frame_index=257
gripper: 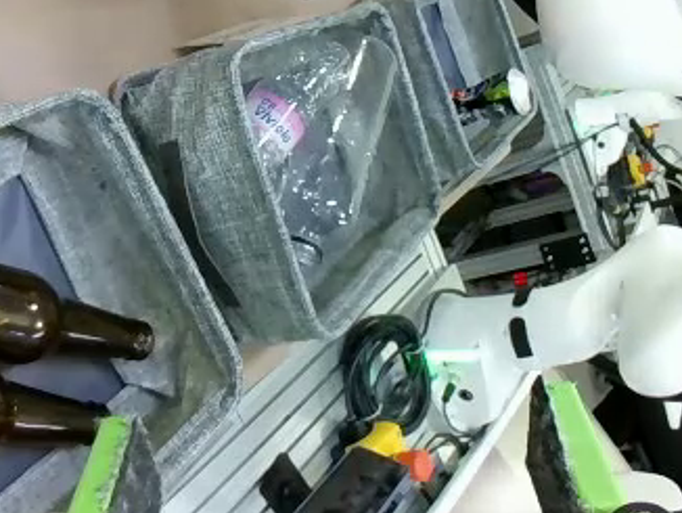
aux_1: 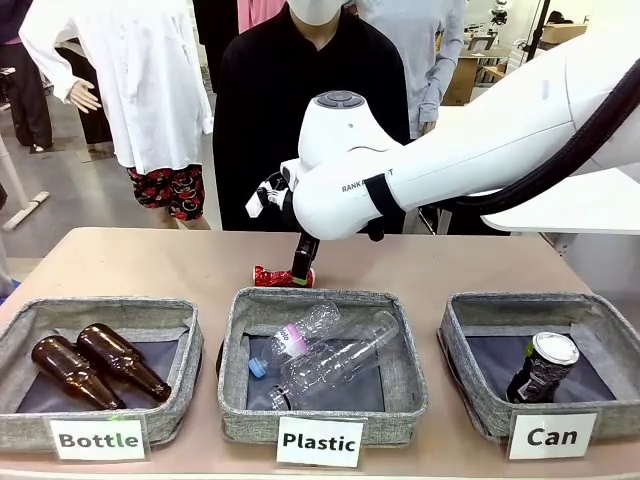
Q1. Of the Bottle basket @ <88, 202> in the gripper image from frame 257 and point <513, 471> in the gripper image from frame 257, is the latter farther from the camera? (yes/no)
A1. yes

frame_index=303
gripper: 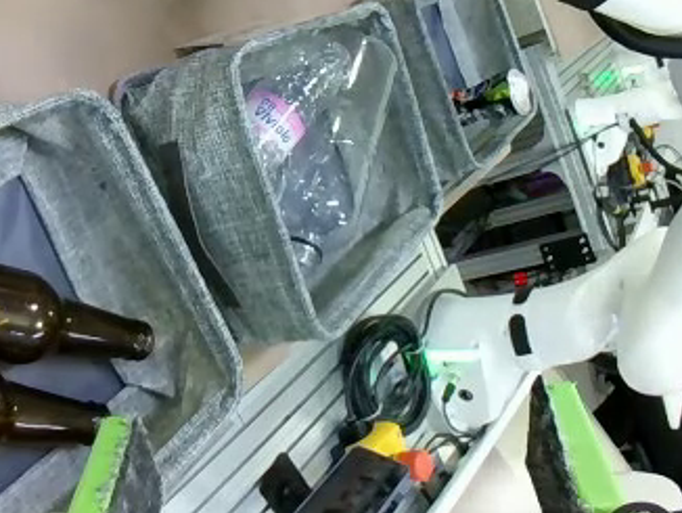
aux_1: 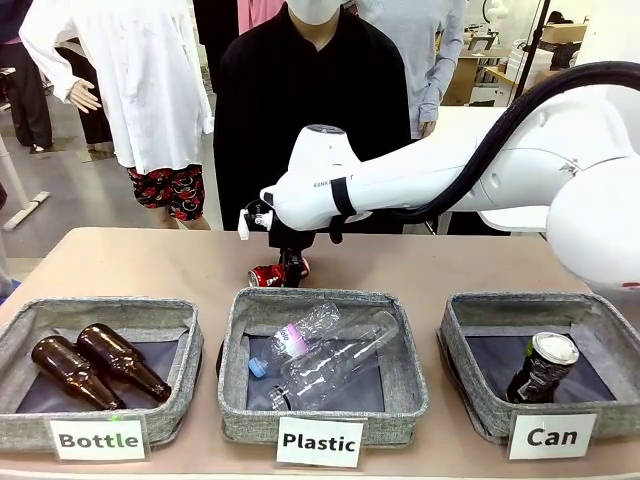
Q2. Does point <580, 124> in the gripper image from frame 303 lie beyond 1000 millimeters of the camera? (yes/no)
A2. yes

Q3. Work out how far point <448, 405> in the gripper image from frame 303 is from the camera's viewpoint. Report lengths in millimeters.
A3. 1055 millimeters

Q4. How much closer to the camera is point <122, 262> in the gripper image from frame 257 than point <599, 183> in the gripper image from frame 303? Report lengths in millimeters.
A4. 1602 millimeters

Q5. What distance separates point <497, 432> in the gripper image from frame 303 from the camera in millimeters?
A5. 1088 millimeters

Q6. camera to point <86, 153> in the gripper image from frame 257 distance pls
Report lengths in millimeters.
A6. 449 millimeters

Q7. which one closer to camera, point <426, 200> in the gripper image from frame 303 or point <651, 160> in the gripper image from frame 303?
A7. point <426, 200> in the gripper image from frame 303

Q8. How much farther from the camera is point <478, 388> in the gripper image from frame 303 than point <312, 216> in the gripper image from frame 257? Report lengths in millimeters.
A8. 344 millimeters

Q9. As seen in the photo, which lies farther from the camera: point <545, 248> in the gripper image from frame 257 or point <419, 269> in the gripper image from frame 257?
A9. point <545, 248> in the gripper image from frame 257

